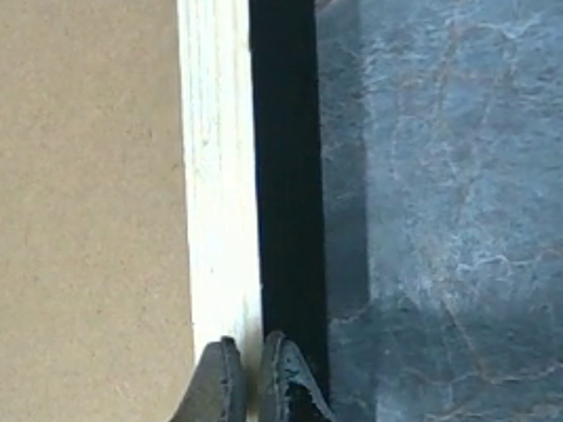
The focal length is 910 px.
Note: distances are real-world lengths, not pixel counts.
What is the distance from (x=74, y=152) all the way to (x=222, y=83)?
4.7cm

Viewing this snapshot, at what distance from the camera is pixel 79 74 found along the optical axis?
187 millimetres

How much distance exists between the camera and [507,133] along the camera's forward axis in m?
0.146

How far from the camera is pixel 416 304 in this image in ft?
0.509

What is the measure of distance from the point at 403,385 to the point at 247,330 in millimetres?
29

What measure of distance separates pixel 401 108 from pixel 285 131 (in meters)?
0.020

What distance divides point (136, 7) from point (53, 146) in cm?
3.5

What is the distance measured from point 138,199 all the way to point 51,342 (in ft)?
0.130

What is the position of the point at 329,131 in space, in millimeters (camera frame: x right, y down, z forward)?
(9, -14, 164)

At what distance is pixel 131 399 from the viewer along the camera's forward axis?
0.599 feet

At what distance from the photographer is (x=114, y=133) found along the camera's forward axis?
18.2cm

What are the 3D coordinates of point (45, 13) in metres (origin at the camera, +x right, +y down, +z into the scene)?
(-0.049, -0.041, 0.191)

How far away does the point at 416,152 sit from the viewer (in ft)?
0.507

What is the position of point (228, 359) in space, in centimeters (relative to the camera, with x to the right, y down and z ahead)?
(-0.8, 2.2, 13.2)

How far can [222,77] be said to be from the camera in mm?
155

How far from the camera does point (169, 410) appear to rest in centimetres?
17.8

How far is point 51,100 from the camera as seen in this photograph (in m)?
0.191
